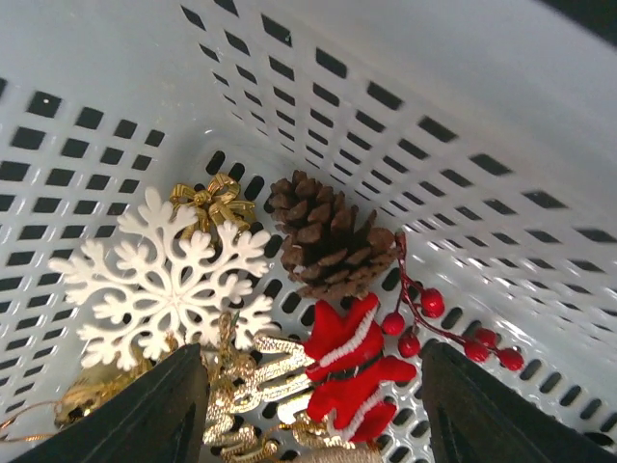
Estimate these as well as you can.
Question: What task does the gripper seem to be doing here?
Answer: It seems to be picking festive decorations out of a basket.

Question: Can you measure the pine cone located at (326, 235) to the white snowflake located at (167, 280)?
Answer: Approximately 2.5 inches.

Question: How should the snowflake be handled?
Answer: Gently, so its thin arms don't snap.

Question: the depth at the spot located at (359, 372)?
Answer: Approximately 5.5 inches.

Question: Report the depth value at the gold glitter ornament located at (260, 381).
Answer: Approximately 6.3 inches.

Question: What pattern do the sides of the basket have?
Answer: They have a grid of small rectangular holes.

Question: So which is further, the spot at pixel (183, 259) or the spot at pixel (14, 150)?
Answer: The spot at pixel (183, 259).

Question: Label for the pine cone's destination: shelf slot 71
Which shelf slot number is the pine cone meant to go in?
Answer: Slot 71

